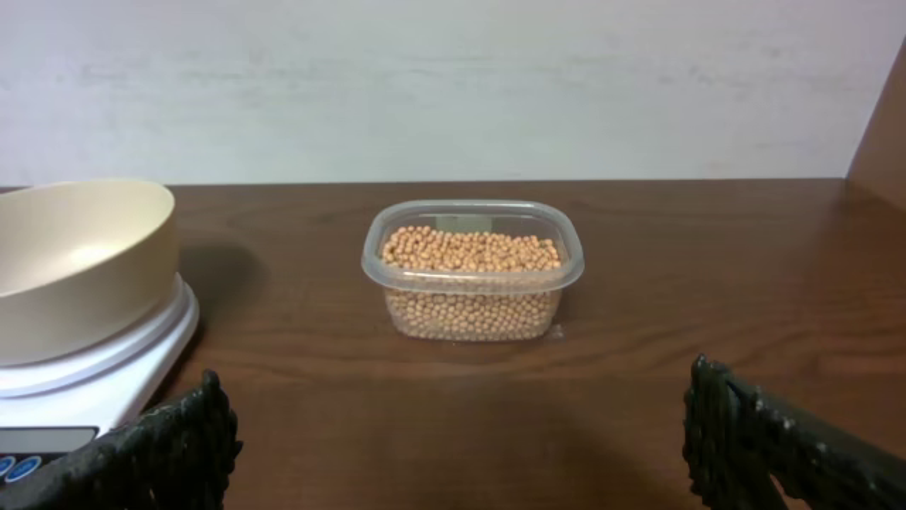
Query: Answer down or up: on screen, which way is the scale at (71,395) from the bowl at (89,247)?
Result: down
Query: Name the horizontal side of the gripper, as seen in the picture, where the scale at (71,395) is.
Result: left
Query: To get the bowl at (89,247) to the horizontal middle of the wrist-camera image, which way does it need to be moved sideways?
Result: right
